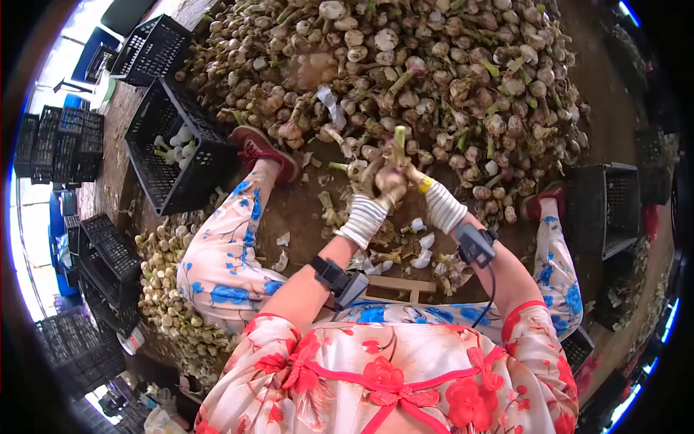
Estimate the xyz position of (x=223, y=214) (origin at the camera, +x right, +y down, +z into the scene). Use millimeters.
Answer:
(-267, 12, 414)

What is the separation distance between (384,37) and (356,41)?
0.07 m

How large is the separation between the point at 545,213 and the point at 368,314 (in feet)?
1.78

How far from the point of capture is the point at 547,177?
1.636ft

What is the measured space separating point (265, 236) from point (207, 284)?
367 mm

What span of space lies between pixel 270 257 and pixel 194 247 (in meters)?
0.34

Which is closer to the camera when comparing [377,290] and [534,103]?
[534,103]

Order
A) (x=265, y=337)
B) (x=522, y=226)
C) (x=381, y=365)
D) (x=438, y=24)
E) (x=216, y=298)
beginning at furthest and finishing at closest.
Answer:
(x=522, y=226), (x=438, y=24), (x=216, y=298), (x=265, y=337), (x=381, y=365)

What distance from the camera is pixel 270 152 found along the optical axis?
21.39 inches

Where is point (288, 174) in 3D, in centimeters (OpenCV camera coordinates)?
(-18.1, -9.8, 62.5)

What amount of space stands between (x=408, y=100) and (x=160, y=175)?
0.85 metres

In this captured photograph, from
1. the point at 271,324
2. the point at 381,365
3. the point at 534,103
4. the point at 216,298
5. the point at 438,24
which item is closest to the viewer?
the point at 381,365

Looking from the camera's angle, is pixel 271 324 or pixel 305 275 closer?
pixel 271 324

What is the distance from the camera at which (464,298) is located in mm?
560

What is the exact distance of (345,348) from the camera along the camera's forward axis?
0.19 meters

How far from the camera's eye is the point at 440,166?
58.5cm

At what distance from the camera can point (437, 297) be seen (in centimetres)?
59.0

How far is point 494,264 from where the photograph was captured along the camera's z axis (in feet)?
0.90

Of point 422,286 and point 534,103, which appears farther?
point 422,286

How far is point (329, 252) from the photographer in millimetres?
338

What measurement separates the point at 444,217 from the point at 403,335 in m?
0.20

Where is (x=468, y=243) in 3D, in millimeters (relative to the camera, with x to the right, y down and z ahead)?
(174, 51, 292)

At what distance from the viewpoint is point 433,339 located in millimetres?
206
